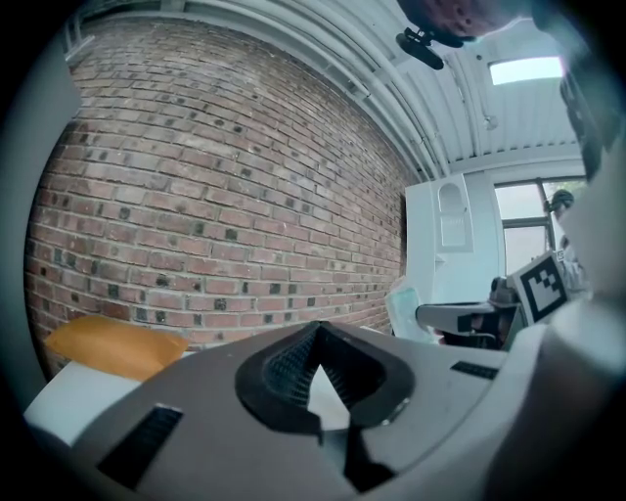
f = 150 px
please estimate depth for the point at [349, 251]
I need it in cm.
Looking through the camera, the point at [349, 251] is about 80.8cm away.
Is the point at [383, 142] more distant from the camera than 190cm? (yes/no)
No
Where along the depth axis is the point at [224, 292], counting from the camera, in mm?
The point at [224, 292] appears at a camera distance of 437mm.
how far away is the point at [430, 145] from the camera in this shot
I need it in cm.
From the lens, the point at [430, 145] is about 124.9cm away.
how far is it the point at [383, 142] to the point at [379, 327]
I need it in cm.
The segment joining the point at [383, 142] and the point at [379, 327] has a length of 172.2cm.
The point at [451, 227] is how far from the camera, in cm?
The camera sees the point at [451, 227] at a depth of 123.1cm.
